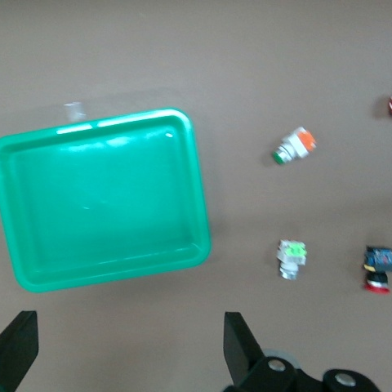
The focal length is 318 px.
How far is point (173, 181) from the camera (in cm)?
53.9
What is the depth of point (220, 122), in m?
0.529
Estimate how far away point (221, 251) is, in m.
0.558
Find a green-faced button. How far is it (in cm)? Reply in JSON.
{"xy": [291, 256], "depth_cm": 53.5}
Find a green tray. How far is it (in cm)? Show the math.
Location: (96, 196)
Opposite edges: (1, 217), (202, 184)
Apparent span = √((202 - 1)² + (217 - 184)²) = 204 px
Real span ≈ 33.0 cm
Distance = focal length · real span / apparent span = 318 · 33.0 / 204 = 51.4 cm
